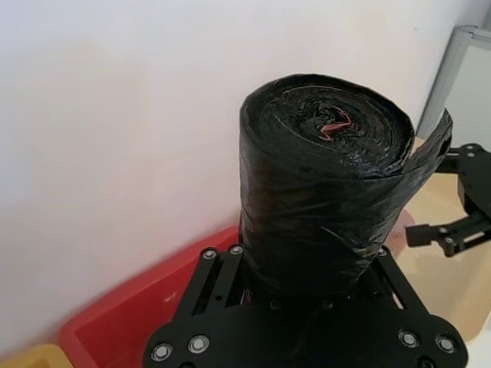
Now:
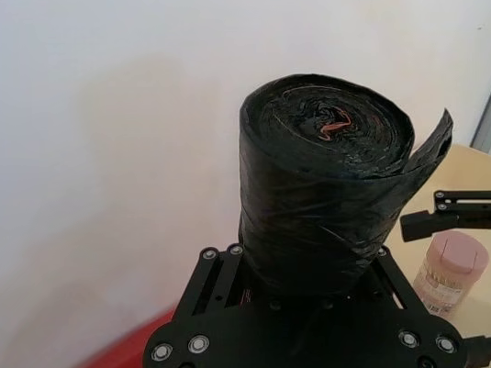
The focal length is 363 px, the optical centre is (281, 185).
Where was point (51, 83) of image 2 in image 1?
[50, 73]
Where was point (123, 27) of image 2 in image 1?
[106, 29]
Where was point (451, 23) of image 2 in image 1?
[390, 24]
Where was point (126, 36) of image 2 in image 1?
[108, 36]
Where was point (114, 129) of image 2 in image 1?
[98, 112]
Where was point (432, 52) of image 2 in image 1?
[373, 49]
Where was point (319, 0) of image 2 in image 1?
[269, 5]
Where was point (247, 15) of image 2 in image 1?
[207, 18]
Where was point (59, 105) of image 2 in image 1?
[55, 91]
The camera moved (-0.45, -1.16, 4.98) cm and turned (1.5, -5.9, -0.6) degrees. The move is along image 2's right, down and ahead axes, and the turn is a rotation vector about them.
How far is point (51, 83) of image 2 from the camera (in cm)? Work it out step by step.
In image 1: (50, 73)
Lens distortion: small
With the camera's turn undone = (50, 73) rotated by (-1.5, 5.9, 0.6) degrees = (102, 87)
Shift in x = 102 - 51 = 51 px
Pixels from centre = 102 - 281 = -179 px
Depth = (focal length · move right - pixels from centre · move ahead) / shift = (363 · (-0.45) - (-179) · 4.98) / 51 = (-163.35 - (-891.42)) / 51 = 728.07 / 51 = 14.3 cm
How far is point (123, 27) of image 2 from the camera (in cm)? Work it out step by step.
In image 1: (106, 29)
Lens distortion: small
With the camera's turn undone = (106, 29) rotated by (-1.5, 5.9, 0.6) degrees = (153, 45)
Shift in x = 153 - 123 = 30 px
Pixels from centre = 153 - 281 = -128 px
Depth = (focal length · move right - pixels from centre · move ahead) / shift = (363 · (-0.45) - (-128) · 4.98) / 30 = (-163.35 - (-637.44)) / 30 = 474.09 / 30 = 15.8 cm
